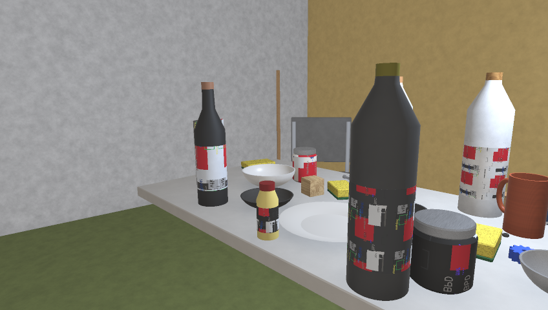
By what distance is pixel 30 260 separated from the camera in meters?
2.095

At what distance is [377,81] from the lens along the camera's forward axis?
42.5 centimetres

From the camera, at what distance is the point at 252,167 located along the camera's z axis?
104.9 centimetres

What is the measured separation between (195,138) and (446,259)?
0.581 meters

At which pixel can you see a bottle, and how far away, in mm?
(267,211), 616 mm

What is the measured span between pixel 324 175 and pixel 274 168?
0.561 feet

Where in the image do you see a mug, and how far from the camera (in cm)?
[524, 205], 61.6 cm

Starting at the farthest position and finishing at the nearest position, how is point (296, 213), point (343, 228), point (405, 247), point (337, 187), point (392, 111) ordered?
point (337, 187) > point (296, 213) > point (343, 228) > point (405, 247) > point (392, 111)

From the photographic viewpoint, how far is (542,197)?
605 millimetres

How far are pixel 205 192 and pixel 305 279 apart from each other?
1.234ft

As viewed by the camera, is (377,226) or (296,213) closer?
(377,226)

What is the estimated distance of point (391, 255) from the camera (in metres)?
0.431

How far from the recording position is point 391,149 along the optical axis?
40.5cm

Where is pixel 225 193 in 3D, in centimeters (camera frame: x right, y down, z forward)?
(-12.1, 9.7, 83.4)

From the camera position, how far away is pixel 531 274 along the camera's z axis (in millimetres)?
449

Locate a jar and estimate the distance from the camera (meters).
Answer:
[443, 251], 0.441 meters

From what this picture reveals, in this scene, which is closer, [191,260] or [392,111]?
[392,111]

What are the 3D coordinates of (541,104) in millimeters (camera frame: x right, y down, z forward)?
(1867, -354, 2312)

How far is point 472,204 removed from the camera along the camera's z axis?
73.4 cm

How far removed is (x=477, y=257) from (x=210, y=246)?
75.89 inches
